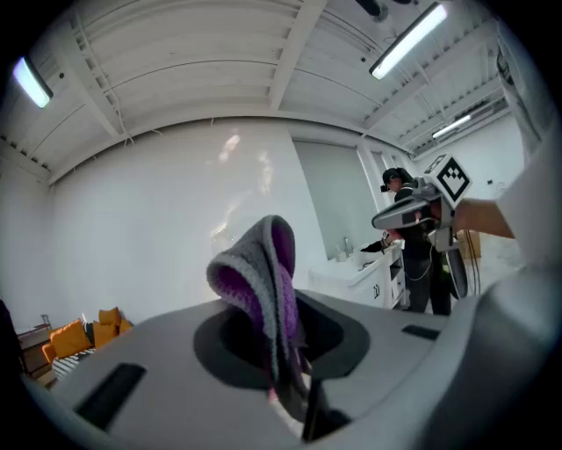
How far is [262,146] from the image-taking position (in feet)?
4.552

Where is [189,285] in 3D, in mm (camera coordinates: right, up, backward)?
(-789, -525, -957)

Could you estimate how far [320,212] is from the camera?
5.360ft

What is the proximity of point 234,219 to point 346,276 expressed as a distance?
1.056 meters

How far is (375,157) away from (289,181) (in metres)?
2.440

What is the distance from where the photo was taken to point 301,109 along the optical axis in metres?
1.500

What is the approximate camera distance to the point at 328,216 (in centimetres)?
166.2

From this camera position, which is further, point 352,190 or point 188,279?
point 352,190

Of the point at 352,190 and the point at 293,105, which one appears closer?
the point at 293,105

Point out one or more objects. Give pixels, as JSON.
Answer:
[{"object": "cloth", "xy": [260, 281]}]

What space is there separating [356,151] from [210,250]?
2.895 meters

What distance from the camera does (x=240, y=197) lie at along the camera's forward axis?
121.7 cm

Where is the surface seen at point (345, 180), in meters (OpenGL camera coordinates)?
(1.025, 0.695, -1.908)

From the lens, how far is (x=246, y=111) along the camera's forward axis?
122.4 centimetres

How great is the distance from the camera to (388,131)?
6.689ft

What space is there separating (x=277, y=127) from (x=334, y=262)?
70.77 inches

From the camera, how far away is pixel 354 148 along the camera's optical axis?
2.179 metres

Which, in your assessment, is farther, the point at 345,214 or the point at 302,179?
the point at 345,214
